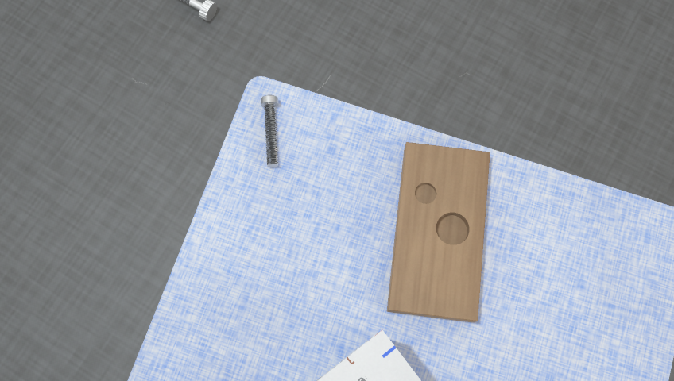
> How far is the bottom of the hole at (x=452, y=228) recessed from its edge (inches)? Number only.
0.3
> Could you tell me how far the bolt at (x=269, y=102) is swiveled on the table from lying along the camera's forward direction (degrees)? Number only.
4
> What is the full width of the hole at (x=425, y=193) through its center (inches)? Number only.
0.6
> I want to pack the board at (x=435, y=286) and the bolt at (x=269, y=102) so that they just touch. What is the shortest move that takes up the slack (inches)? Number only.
3.3
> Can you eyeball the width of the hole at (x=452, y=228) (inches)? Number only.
0.9
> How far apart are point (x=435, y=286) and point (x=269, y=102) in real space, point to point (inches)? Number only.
6.6
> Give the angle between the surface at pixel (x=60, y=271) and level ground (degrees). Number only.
0
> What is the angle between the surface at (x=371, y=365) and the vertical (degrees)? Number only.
90
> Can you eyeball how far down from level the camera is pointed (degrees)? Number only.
76
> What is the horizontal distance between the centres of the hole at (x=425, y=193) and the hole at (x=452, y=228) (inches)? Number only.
1.2
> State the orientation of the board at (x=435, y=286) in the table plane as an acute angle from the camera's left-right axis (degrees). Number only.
83
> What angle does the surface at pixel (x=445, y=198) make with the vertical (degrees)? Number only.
90
